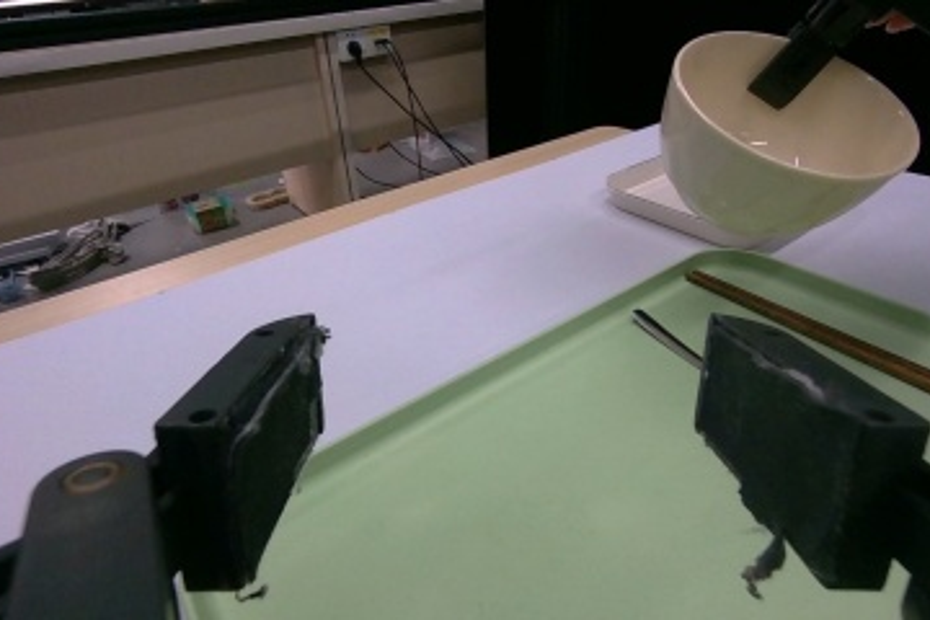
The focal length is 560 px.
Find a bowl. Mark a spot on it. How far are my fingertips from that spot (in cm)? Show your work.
Where the fingertips would meet: pixel (514, 348), depth ≈ 11.4 cm
Bowl: pixel (771, 169), depth ≈ 26.2 cm
Forward = object depth − fingertip depth = 26.2 − 11.4 = 14.8 cm
Right of the fingertips ≈ 13.3 cm
Down from the fingertips ≈ -7.4 cm
Distance = √(forward² + right² + down²) = √(14.8² + 13.3² + (-7.4)²) = 21.2 cm
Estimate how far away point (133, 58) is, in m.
1.298
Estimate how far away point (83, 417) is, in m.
0.298
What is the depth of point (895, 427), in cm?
6.4
